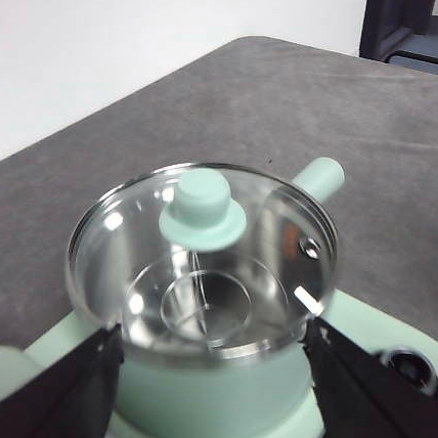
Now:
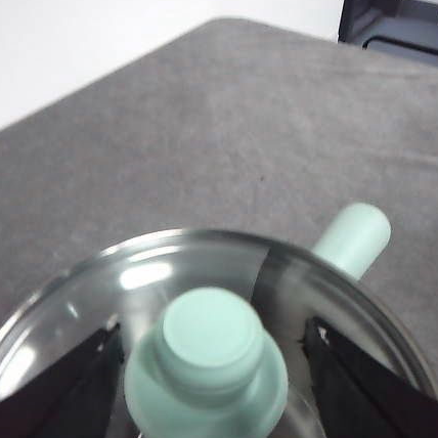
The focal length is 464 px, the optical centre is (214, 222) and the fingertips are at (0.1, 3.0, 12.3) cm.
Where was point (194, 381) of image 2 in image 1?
[193, 206]
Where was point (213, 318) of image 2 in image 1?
[205, 180]
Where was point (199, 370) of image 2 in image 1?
[195, 198]
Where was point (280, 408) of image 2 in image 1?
[241, 233]
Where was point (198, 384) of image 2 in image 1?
[195, 208]
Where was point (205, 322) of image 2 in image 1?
[201, 181]
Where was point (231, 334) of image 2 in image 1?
[214, 187]
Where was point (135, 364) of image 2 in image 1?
[164, 213]
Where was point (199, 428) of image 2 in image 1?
[196, 235]
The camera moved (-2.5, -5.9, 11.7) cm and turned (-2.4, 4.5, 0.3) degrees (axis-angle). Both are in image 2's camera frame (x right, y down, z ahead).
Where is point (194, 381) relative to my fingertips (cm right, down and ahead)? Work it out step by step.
Same point in image 1: (193, 206)
Lens distortion: small
Without the rotation = (193, 206) rotated by (2.4, -4.5, -0.3) degrees = (156, 187)
Shift in y = 187 - 381 = -194 px
Pixels from centre = 187 - 222 = -35 px
Depth = (focal length * move down - pixels from centre * move ahead) / shift = (464 * (-5.9) - (-35) * 11.7) / (-194) = (-2737.6 - (-409.5)) / (-194) = -2328.1 / (-194) = 12.0 cm
Right of the camera = (x - centre x) * depth / focal length = (194 - 214) * 12.0 / 464 = -0.5 cm
Down from the camera = (y - centre y) * depth / focal length = (381 - 222) * 12.0 / 464 = 4.1 cm
From the fingertips = (right, down, depth) - fingertips = (-0.5, 4.1, 12.0) - (0.1, 3.0, 12.3) = (-0.6, 1.1, -0.3) cm
Would closing now pinch that exact spot? yes
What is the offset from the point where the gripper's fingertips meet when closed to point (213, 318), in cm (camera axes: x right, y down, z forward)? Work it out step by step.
Same point in image 1: (205, 180)
Lens distortion: small
Without the rotation = (205, 180) rotated by (2.4, -4.5, -0.3) degrees = (168, 160)
Shift in y = 160 - 318 = -158 px
Pixels from centre = 160 - 222 = -62 px
Depth = (focal length * move down - pixels from centre * move ahead) / shift = (464 * (-5.9) - (-62) * 11.7) / (-158) = (-2737.6 - (-725.4)) / (-158) = -2012.2 / (-158) = 12.7 cm
Right of the camera = (x - centre x) * depth / focal length = (213 - 214) * 12.7 / 464 = 0.0 cm
Down from the camera = (y - centre y) * depth / focal length = (318 - 222) * 12.7 / 464 = 2.6 cm
From the fingertips = (right, down, depth) - fingertips = (0.0, 2.6, 12.7) - (0.1, 3.0, 12.3) = (-0.1, -0.4, 0.4) cm
Would closing now pinch that exact spot? maybe
